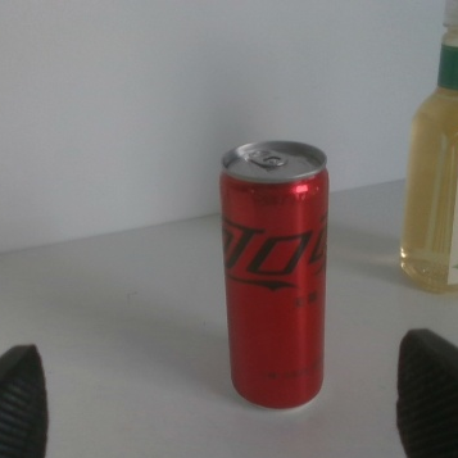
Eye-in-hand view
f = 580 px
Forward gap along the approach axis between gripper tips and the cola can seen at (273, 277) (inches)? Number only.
6.6
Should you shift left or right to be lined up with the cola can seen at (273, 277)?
right
